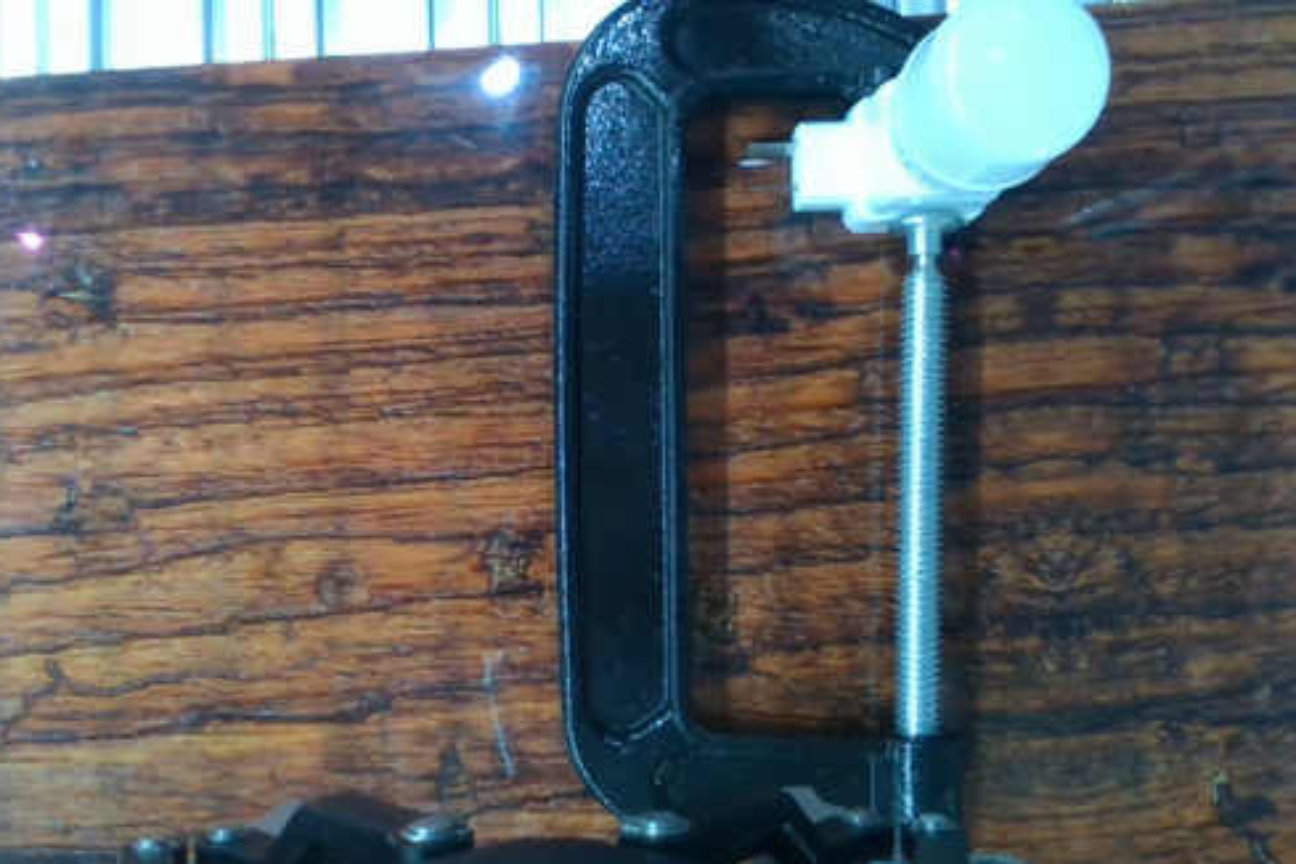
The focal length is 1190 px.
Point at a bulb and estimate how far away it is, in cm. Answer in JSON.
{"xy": [1000, 91], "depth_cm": 31.3}
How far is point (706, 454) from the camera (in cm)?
42.3
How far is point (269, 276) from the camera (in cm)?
42.0
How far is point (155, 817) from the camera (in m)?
0.418
